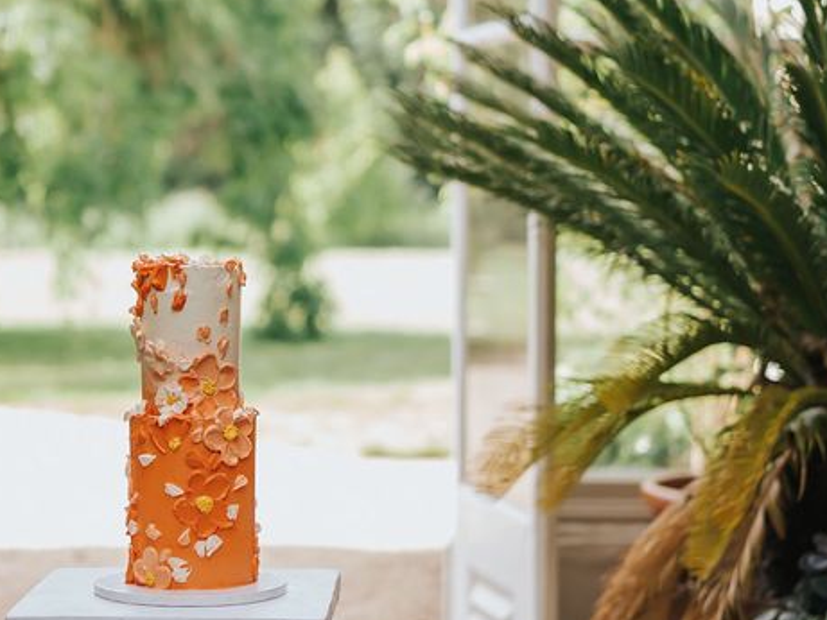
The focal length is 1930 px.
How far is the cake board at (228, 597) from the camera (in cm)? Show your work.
Endpoints: (93, 589), (287, 590)
True size ≈ 25.5 cm
Size in pixels = √((287 − 93)² + (590 − 589)²) = 194 px
Distance from the camera = focal length × true size / size in pixels = 1930 × 25.5 / 194 = 253.7 cm
